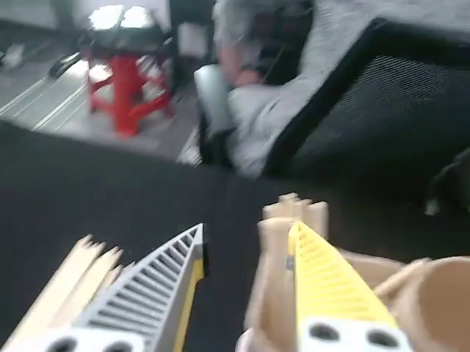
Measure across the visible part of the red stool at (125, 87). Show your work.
True size ≈ 29.1 cm
Edge pixels: (110, 57), (140, 118)
Size in pixels = √((140 - 110)² + (118 - 57)²) = 68 px
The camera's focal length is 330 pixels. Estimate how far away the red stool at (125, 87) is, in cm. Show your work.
Depth = focal length × true size / size in pixels = 330 × 29.1 / 68 = 141.2 cm
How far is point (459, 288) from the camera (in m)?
0.172
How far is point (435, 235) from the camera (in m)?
0.419
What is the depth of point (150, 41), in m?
1.420
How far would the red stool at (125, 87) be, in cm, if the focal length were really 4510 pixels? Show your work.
Depth = focal length × true size / size in pixels = 4510 × 29.1 / 68 = 1930.0 cm
